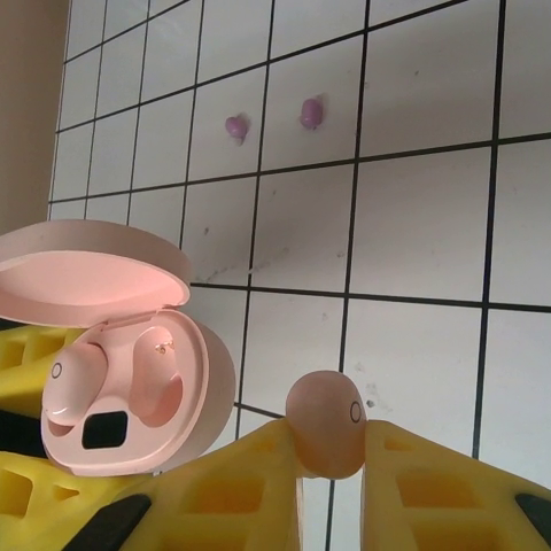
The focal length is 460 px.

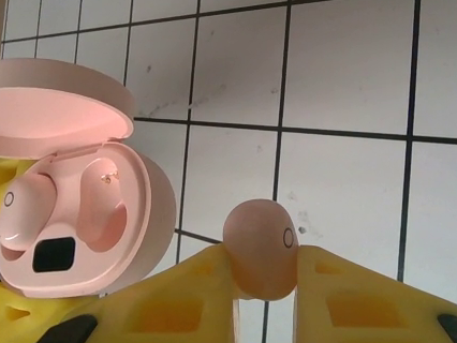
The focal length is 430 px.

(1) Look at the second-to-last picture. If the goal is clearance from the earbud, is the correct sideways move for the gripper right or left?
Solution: right
